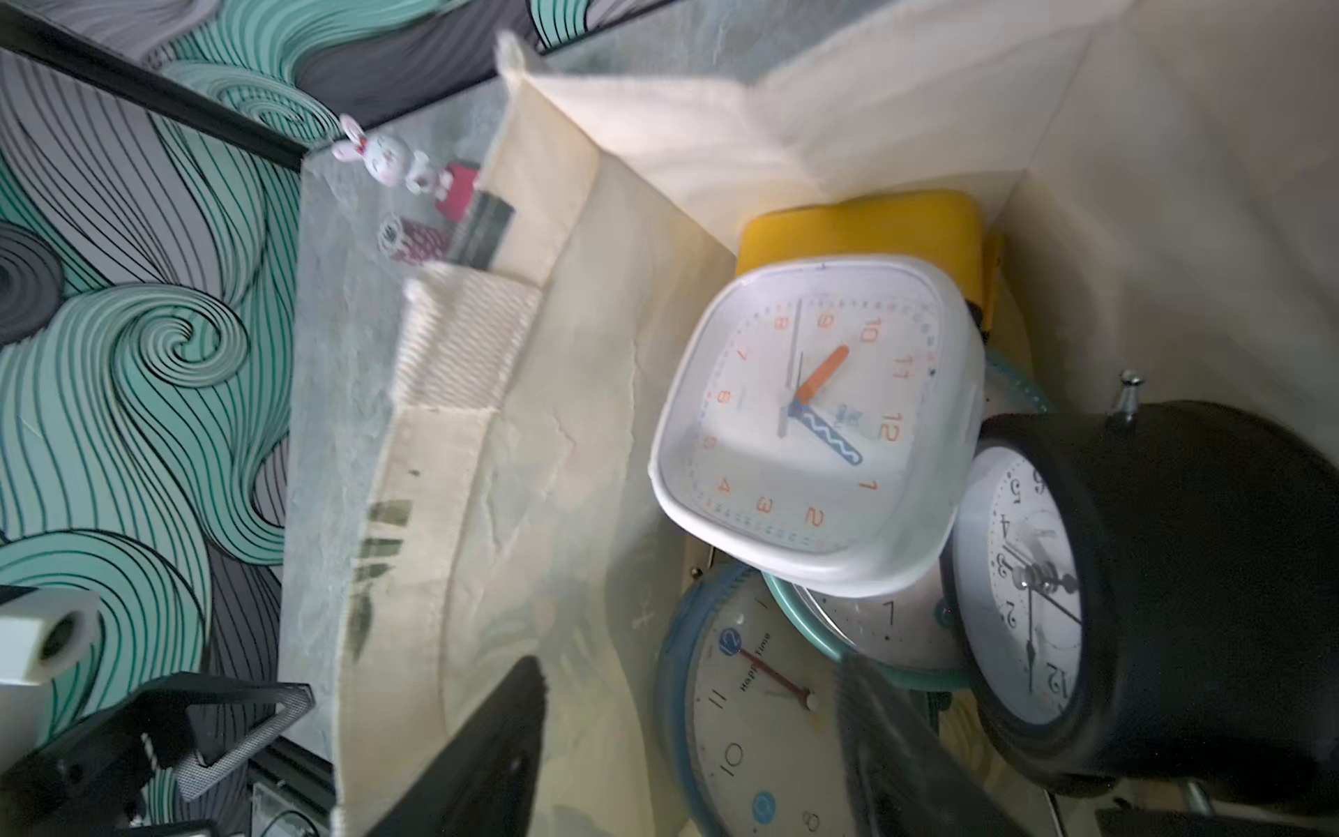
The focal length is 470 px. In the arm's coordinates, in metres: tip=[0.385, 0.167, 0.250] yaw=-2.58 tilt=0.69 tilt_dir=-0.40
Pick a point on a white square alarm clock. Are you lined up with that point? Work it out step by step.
White square alarm clock: at (811, 426)
Going straight down, the gripper lands at: (780, 586)
Gap right in the picture ≈ 0.016 m
Gap up in the picture ≈ 0.051 m
Picture right, in the arm's axes = (cos(yaw), sin(yaw)) = (cos(-2.58), sin(-2.58)) = (-0.846, -0.533)
Picture up, in the arm's axes = (-sin(yaw), cos(yaw)) = (0.533, -0.846)
Move = gap right × picture right + gap up × picture up = 0.016 × (-0.846, -0.533) + 0.051 × (0.533, -0.846) = (0.014, -0.052) m
Target = tip + move = (0.385, 0.167) + (0.014, -0.052) = (0.399, 0.115) m
Length of the move = √(0.014² + (-0.052)²) = 0.054 m
Lined up (within 0.02 m)? 0.054 ≥ 0.02, so no
